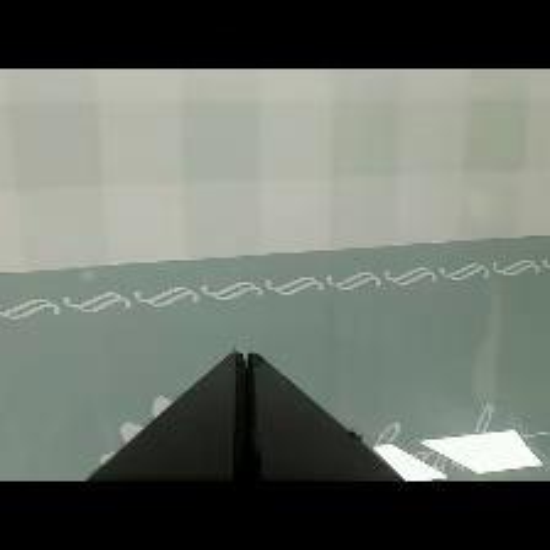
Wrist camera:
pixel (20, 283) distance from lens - 11.3 inches.
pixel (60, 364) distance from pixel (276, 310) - 4.6 inches.
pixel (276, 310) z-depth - 12.7 inches.
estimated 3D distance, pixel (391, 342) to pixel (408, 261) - 1.9 inches.
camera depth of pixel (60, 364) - 11.8 inches.
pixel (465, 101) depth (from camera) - 12.7 inches.
